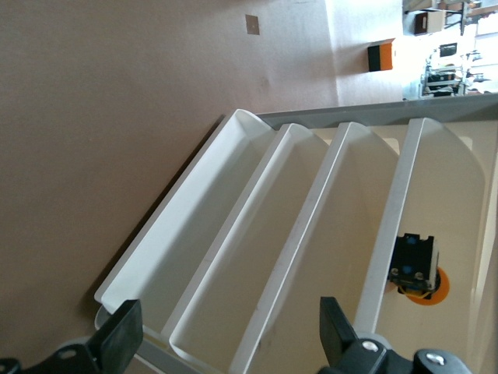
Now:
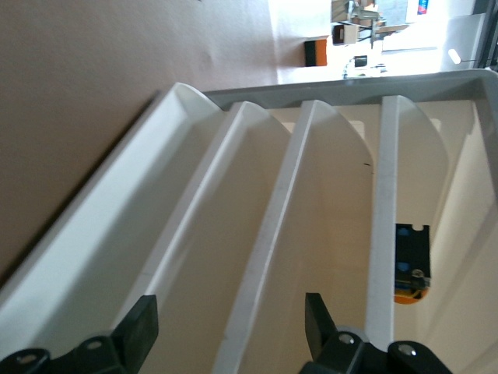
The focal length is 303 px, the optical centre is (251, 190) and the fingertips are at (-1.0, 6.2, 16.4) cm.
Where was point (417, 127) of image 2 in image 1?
[446, 145]
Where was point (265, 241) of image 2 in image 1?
[293, 242]
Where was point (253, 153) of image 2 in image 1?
[299, 163]
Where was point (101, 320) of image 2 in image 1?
[175, 293]
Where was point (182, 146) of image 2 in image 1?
[240, 160]
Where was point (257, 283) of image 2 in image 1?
[284, 273]
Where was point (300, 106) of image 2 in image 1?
[337, 127]
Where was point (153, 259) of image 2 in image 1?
[212, 250]
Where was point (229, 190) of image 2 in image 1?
[274, 198]
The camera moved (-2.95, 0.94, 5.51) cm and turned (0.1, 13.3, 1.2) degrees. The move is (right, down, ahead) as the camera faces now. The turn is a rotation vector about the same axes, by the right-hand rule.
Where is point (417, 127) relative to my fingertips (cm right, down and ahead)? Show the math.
Match in image 1: (446, 145)
Lens distortion: small
Without the rotation = (446, 145) rotated by (-0.1, -13.3, -1.2) degrees = (357, 147)
Shift in x = 357 - 417 = -60 px
Pixels from centre = 357 - 251 = 106 px
Depth = (focal length × move right - pixels from centre × move ahead) / shift = (303 × (-2.95) - 106 × 5.51) / (-60) = (-893.85 - 584.06) / (-60) = -1477.91 / (-60) = 24.6 cm
Right of the camera ≈ 13.6 cm
Down from the camera ≈ -5.2 cm
From the fingertips = (right, down, depth) - fingertips = (13.6, -5.2, 24.6) - (-1.0, 6.2, 16.4) = (14.6, -11.4, 8.2) cm
Is that point where the fingertips would close? no
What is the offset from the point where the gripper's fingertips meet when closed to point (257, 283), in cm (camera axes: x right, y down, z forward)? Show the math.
Match in image 1: (284, 273)
Lens distortion: small
Without the rotation = (284, 273) rotated by (-0.1, -13.3, -1.2) degrees = (215, 274)
Shift in x = 215 - 257 = -42 px
Pixels from centre = 215 - 251 = -36 px
Depth = (focal length × move right - pixels from centre × move ahead) / shift = (303 × (-2.95) - (-36) × 5.51) / (-42) = (-893.85 - (-198.36)) / (-42) = -695.49 / (-42) = 16.6 cm
Right of the camera = (x - centre x) × depth / focal length = (257 - 251) × 16.6 / 303 = 0.3 cm
Down from the camera = (y - centre y) × depth / focal length = (283 - 190) × 16.6 / 303 = 5.1 cm
From the fingertips = (right, down, depth) - fingertips = (0.3, 5.1, 16.6) - (-1.0, 6.2, 16.4) = (1.3, -1.1, 0.2) cm
Is that point where the fingertips would close? maybe
